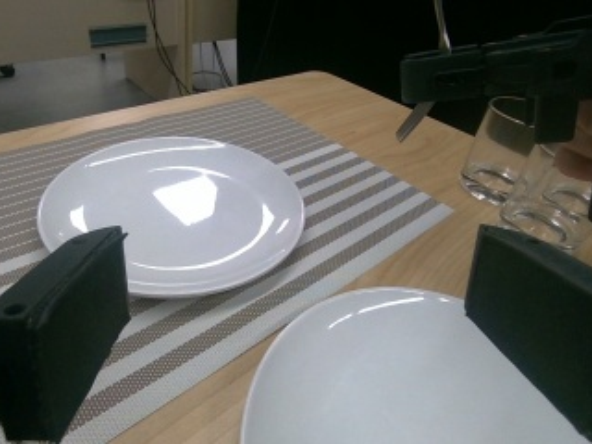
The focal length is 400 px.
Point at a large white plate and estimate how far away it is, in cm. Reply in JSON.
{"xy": [202, 200], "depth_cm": 34.0}
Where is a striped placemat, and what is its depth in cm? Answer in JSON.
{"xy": [369, 211], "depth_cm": 35.9}
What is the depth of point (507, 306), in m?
0.085
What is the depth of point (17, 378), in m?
0.062
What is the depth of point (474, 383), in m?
0.227
